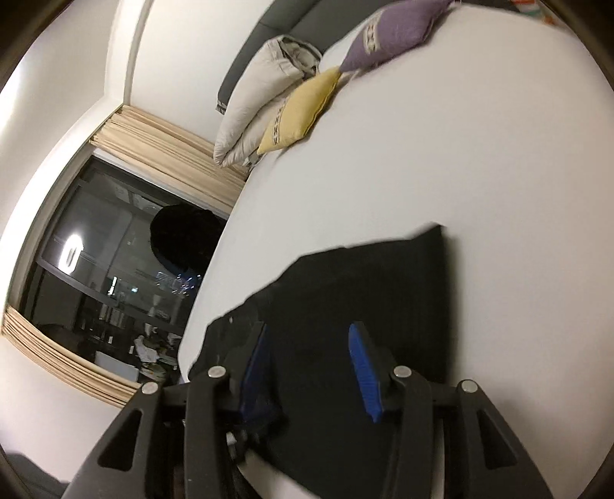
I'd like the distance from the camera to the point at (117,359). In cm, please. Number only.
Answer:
216.3
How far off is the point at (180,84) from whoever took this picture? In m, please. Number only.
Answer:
1.722
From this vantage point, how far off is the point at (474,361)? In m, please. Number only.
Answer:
0.118
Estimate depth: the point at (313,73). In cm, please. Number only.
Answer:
112.7
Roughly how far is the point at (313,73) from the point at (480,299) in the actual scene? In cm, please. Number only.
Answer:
161.0
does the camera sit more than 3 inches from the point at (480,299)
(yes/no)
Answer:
Yes.
